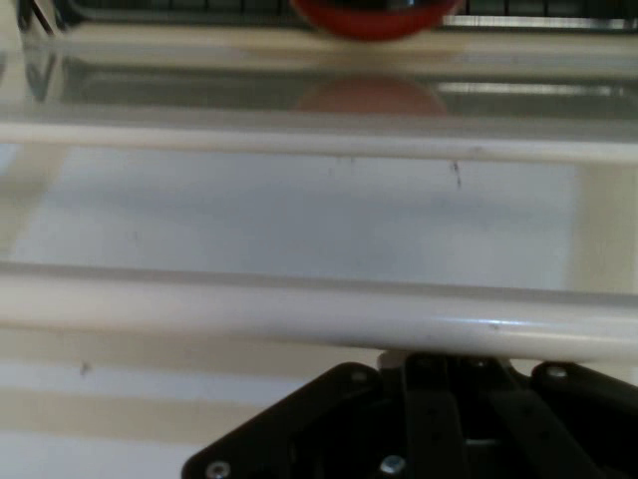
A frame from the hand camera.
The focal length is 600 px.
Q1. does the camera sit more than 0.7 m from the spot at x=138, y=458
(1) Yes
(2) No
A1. 2

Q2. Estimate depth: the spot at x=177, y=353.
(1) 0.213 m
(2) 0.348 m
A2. 2

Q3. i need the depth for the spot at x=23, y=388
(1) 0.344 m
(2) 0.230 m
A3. 1

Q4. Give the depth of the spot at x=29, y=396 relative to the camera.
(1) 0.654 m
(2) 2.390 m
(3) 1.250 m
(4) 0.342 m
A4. 4

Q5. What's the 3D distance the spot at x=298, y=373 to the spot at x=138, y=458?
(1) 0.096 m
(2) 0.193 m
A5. 1

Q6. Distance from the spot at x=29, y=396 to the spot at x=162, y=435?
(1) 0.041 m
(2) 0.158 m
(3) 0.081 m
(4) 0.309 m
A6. 3

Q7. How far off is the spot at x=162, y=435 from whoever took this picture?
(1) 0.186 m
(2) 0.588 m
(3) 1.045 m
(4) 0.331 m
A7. 4

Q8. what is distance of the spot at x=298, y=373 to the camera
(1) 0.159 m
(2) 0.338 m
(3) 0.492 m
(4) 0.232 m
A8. 2

